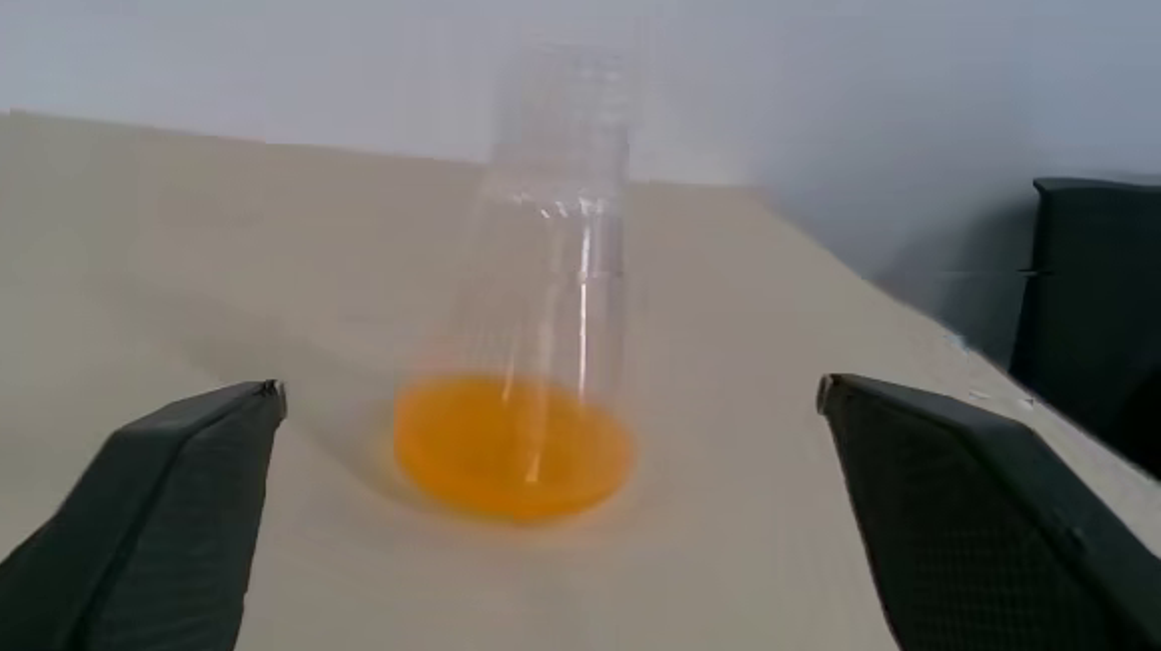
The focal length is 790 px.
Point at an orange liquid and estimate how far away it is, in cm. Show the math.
Pixel: (514, 448)
Opposite edges: (395, 437), (630, 460)
Apparent span = sqrt((630 - 395)^2 + (460 - 437)^2) = 236 px
Actual span: about 9.6 cm
Depth = focal length * actual span / apparent span = 790 * 9.6 / 236 = 32.1 cm
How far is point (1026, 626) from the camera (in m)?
0.06
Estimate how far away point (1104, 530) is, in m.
0.06
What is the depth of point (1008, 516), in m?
0.07
